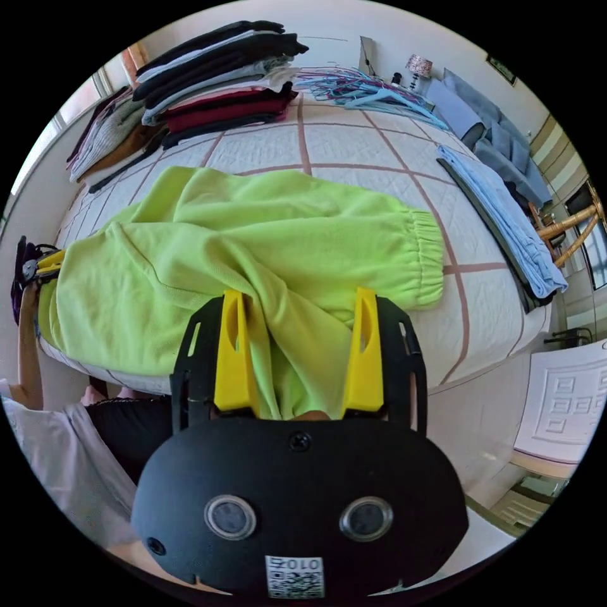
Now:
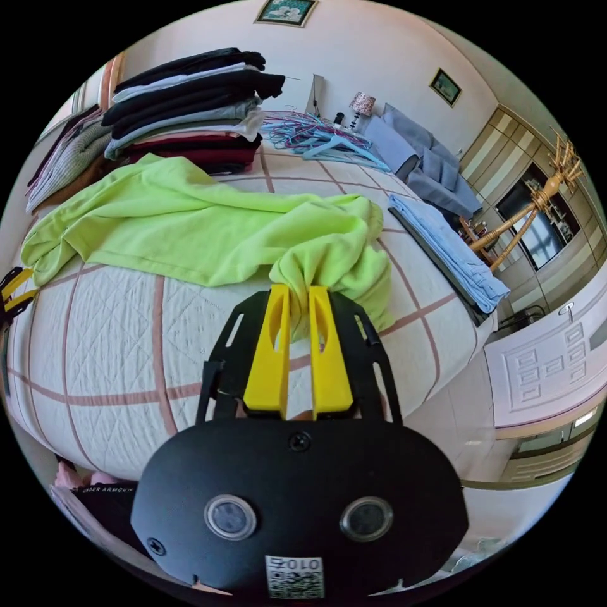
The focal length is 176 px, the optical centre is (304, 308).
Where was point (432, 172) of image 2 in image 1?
[501, 148]
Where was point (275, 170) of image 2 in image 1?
[311, 117]
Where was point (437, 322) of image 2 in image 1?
[475, 286]
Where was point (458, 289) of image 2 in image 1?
[510, 260]
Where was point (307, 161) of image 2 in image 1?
[349, 110]
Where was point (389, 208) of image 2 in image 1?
[437, 159]
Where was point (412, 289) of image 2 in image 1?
[449, 240]
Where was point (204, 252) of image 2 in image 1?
[223, 187]
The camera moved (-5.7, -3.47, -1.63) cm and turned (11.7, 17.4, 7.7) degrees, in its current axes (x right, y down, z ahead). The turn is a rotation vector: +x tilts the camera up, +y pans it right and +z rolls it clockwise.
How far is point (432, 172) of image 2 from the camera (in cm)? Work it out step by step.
Same point in image 1: (501, 148)
Lens distortion: too large to triangulate
Depth by eye ~ 138.0 cm
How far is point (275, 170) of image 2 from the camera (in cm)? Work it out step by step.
Same point in image 1: (311, 117)
Lens distortion: too large to triangulate
Depth by eye ~ 32.1 cm
